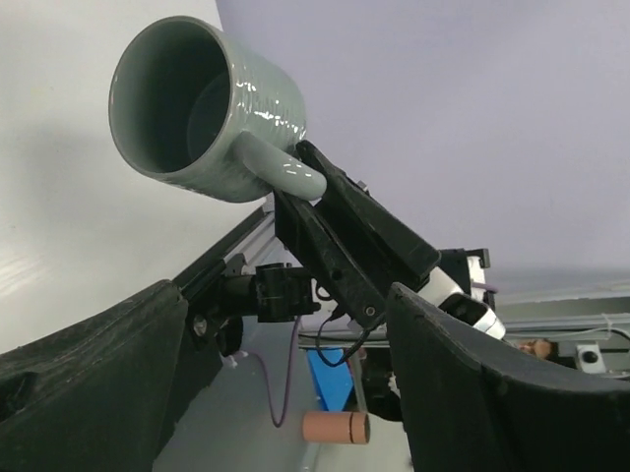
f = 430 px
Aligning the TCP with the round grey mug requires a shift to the left.
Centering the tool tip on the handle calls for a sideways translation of 0.4 centimeters left.
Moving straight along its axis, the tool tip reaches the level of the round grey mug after 17.0 centimeters.
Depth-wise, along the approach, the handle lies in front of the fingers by 8.3 centimeters.
